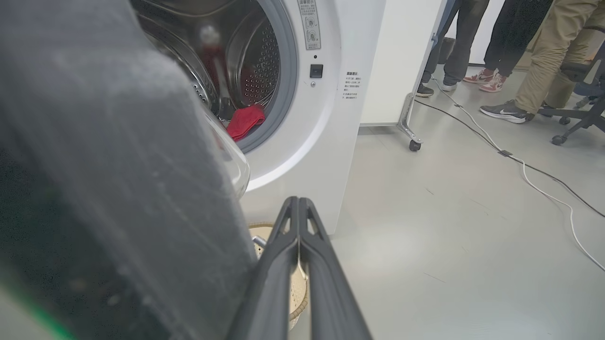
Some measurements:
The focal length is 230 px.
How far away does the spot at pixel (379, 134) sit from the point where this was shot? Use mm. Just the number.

1207

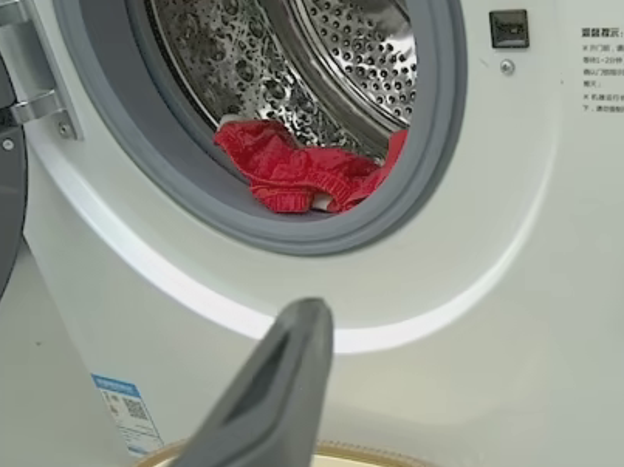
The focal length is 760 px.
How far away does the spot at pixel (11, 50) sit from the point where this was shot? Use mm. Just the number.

625

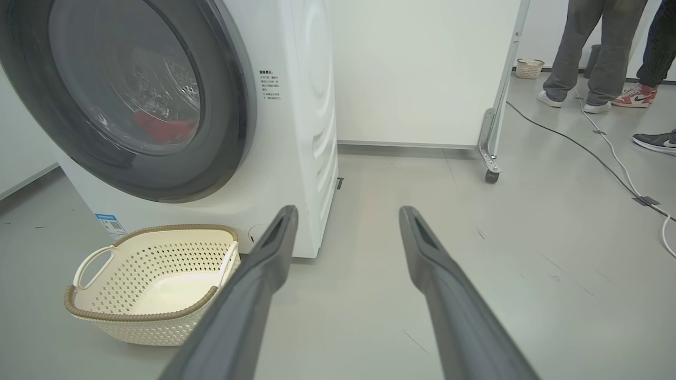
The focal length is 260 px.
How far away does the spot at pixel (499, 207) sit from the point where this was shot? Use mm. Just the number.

820

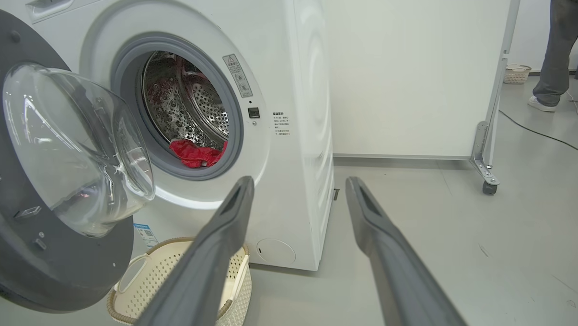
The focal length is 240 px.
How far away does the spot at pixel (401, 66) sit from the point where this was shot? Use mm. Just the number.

866

